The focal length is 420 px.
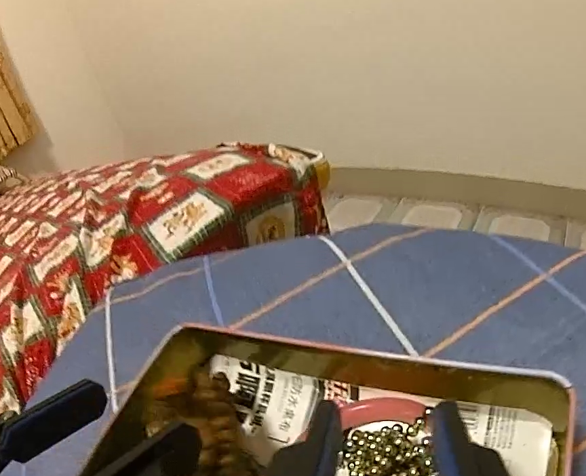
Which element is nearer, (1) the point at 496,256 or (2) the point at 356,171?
(1) the point at 496,256

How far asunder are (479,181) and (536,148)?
230mm

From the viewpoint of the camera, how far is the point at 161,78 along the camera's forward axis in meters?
1.72

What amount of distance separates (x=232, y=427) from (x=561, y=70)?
1.19m

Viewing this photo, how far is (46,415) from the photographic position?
0.462 ft

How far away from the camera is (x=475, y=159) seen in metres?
1.23

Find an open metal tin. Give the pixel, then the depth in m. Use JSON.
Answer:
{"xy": [372, 365], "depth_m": 0.167}

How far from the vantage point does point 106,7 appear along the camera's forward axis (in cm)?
160.7

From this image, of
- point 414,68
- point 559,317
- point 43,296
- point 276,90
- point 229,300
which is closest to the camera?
point 559,317

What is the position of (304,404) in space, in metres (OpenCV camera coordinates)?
(0.004, 0.083, 0.196)

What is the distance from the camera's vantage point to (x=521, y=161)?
44.97 inches

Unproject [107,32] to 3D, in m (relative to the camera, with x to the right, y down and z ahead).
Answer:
(-0.937, -1.015, 1.700)

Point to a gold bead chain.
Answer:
(392, 456)

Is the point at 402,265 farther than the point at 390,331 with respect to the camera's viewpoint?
Yes

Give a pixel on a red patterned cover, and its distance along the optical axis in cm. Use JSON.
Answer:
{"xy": [52, 252], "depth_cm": 50.1}

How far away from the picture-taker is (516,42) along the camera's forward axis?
3.074ft

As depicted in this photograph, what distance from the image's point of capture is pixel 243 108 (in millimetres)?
1606

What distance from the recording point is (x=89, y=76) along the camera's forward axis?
1.95 m

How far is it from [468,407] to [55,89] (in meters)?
2.37

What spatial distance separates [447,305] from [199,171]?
41.6 centimetres
